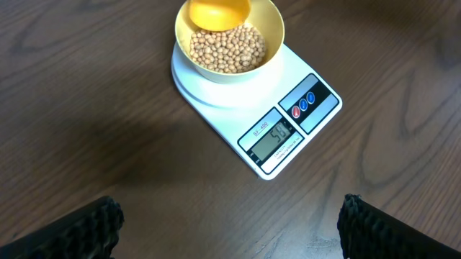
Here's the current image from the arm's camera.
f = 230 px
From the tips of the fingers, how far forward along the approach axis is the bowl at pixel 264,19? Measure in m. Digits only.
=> 0.236
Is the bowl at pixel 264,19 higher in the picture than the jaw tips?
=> yep
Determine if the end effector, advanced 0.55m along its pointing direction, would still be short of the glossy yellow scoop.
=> nope
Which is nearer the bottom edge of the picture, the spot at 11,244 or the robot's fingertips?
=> the spot at 11,244
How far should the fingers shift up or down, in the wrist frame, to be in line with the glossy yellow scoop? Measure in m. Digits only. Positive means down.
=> -0.072
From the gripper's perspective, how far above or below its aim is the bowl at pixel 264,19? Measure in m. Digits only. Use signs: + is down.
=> -0.068
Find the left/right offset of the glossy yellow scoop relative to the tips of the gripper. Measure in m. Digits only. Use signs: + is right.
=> -0.016
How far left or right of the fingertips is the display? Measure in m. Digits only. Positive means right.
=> 0.055
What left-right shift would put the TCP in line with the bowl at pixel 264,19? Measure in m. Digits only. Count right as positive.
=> 0.039
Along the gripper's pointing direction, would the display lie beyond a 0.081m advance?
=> yep
